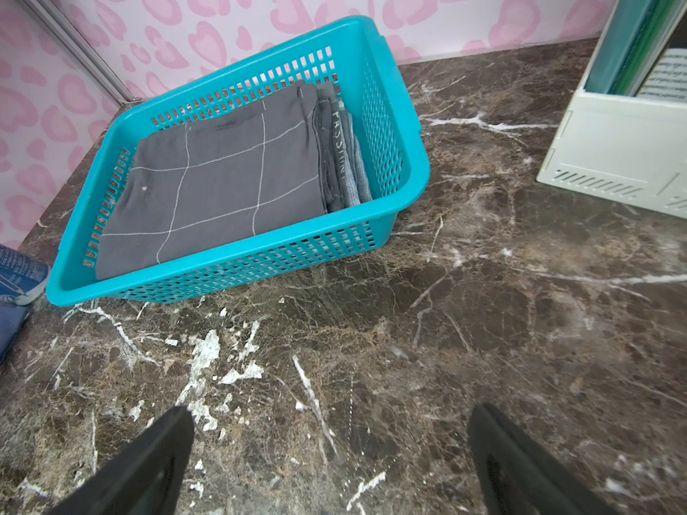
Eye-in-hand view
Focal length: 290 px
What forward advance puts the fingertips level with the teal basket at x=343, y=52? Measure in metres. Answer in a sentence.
The fingertips would draw level with the teal basket at x=343, y=52 after a forward move of 0.345 m.

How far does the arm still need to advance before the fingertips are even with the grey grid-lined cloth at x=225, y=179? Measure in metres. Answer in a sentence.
Moving straight along its axis, the tool tip reaches the level of the grey grid-lined cloth at x=225, y=179 after 0.248 m.

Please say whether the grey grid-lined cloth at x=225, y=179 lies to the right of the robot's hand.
no

